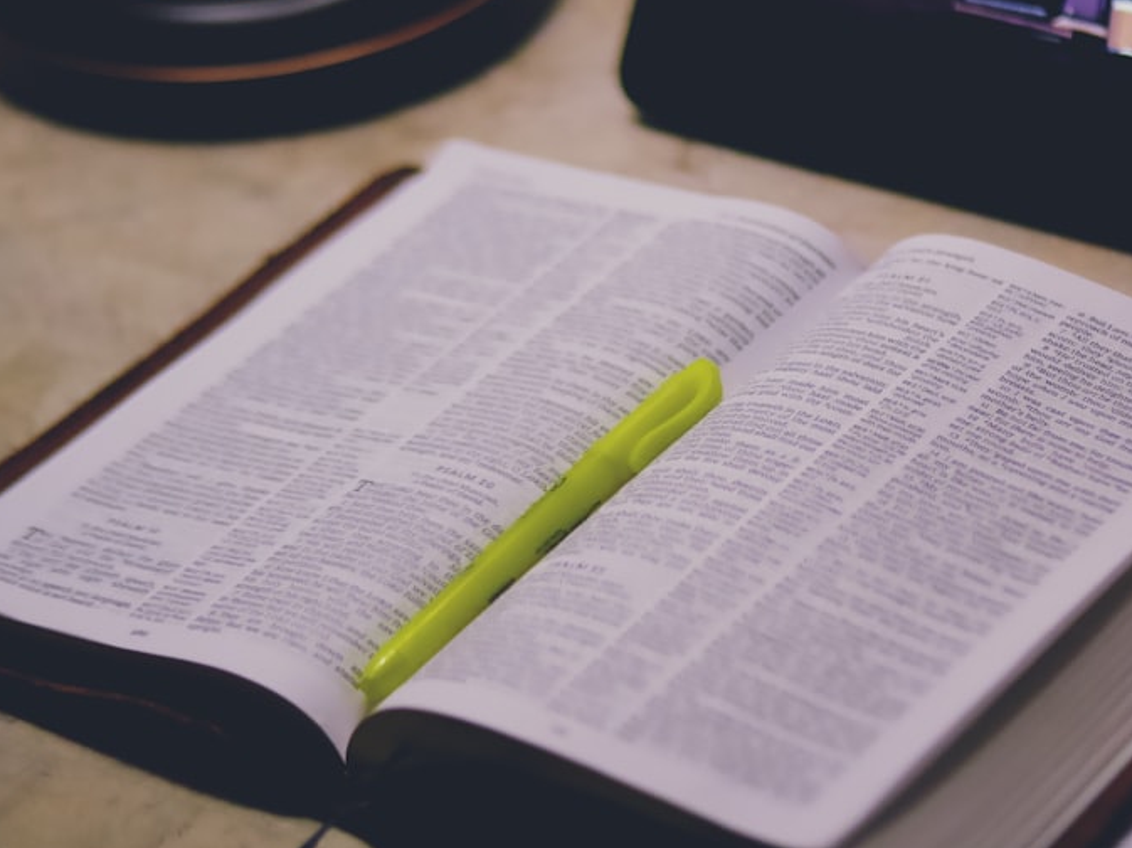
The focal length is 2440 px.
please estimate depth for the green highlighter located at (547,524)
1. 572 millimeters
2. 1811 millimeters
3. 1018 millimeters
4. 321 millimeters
1
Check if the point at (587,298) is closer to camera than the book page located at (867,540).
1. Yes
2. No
2
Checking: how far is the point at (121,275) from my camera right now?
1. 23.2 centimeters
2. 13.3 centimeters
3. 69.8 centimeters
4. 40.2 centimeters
3
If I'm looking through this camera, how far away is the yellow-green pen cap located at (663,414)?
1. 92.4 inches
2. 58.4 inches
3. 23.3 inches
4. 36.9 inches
3
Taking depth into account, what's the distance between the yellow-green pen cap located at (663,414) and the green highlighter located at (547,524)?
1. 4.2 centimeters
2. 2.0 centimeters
1
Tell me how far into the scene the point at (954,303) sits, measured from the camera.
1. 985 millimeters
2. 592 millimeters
2
